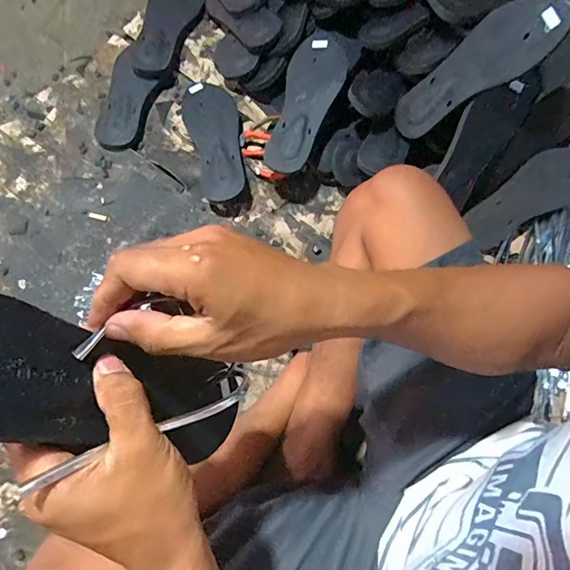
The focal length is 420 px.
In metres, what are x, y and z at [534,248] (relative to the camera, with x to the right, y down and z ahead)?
(0.426, -0.062, 0.725)

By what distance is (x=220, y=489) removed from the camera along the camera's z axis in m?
0.456

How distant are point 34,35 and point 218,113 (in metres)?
0.391

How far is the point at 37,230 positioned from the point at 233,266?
584 millimetres

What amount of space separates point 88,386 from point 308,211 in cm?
53.0

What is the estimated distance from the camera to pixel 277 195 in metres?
0.724

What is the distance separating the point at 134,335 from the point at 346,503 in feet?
1.053

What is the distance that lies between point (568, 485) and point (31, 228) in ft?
2.435

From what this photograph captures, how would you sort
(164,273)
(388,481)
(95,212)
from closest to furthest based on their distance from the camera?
1. (164,273)
2. (388,481)
3. (95,212)

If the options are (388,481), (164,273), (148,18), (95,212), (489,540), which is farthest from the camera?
(148,18)

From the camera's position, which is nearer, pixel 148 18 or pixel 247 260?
pixel 247 260

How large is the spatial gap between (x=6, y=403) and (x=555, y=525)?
292 mm

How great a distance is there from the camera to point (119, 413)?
0.764ft

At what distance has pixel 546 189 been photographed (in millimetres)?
712

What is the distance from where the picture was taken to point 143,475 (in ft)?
0.752

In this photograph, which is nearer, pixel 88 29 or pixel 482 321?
pixel 482 321

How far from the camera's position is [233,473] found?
0.468 metres

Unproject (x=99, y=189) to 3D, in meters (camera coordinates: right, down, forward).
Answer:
(-0.307, -0.157, 0.701)

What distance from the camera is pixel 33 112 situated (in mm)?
719

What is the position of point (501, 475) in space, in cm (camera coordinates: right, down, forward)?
(15.6, 13.8, 30.7)

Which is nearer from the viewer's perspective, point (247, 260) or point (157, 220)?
point (247, 260)

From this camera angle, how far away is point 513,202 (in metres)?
0.720

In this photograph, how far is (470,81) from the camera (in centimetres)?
61.8
